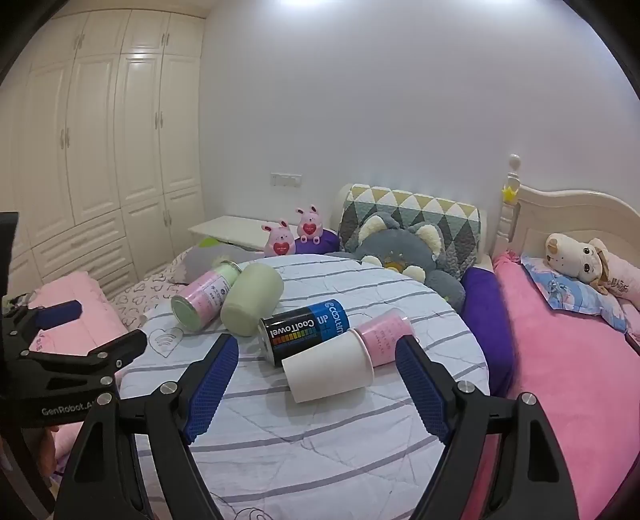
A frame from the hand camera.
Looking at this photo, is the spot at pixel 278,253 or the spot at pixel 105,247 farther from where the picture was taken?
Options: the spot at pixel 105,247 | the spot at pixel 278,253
the spot at pixel 105,247
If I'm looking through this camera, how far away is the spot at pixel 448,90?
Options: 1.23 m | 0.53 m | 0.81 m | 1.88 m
0.81 m
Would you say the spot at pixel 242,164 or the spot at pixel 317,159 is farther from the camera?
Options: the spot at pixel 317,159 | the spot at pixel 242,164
the spot at pixel 242,164
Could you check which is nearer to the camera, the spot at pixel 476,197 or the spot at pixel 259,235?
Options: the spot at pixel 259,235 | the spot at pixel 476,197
the spot at pixel 476,197
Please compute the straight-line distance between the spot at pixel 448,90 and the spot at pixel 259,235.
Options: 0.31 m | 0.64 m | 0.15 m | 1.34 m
1.34 m
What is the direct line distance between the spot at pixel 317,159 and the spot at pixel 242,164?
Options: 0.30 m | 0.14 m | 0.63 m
0.63 m
